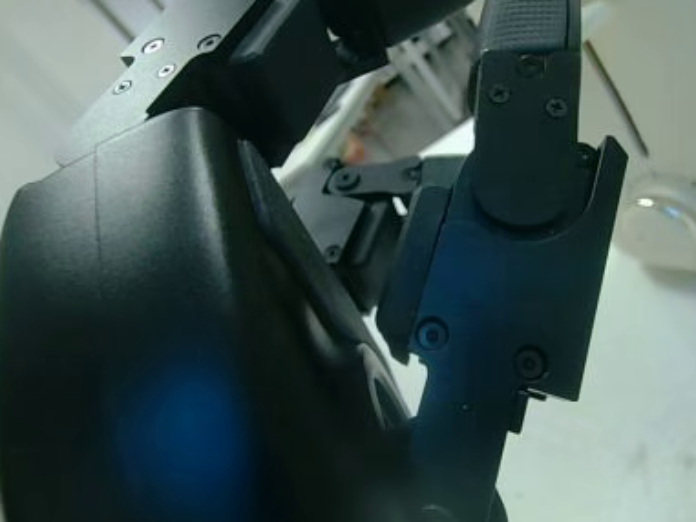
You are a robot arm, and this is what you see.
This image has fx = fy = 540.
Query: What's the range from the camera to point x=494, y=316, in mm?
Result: Looks like 78 mm.
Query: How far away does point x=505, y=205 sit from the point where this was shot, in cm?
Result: The depth is 7.9 cm.
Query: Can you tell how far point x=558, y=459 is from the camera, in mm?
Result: 212 mm from the camera.
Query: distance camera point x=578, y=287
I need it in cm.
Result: Maybe 7.6 cm.
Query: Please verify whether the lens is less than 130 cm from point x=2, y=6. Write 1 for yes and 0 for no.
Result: 0
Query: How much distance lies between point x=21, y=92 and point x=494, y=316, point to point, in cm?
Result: Approximately 346.5 cm.
